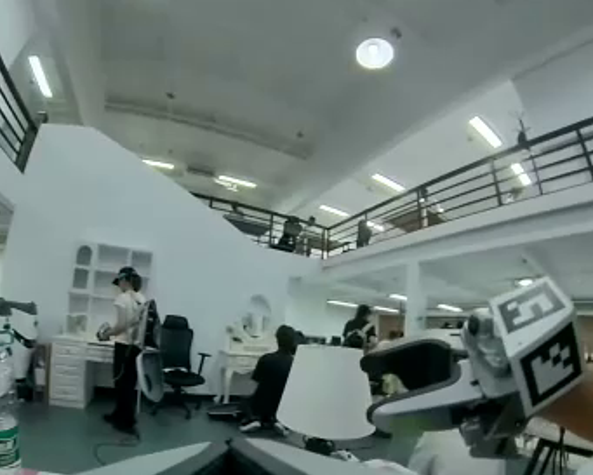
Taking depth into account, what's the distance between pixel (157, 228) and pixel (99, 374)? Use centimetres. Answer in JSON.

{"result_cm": 204.0}

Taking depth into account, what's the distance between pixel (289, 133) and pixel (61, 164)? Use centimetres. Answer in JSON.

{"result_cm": 528.3}

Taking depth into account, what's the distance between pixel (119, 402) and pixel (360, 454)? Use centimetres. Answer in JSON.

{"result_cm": 238.9}

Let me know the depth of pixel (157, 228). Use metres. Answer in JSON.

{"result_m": 3.123}

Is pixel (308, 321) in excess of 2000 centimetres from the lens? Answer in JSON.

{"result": false}

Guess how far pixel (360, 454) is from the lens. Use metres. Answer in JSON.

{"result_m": 2.024}

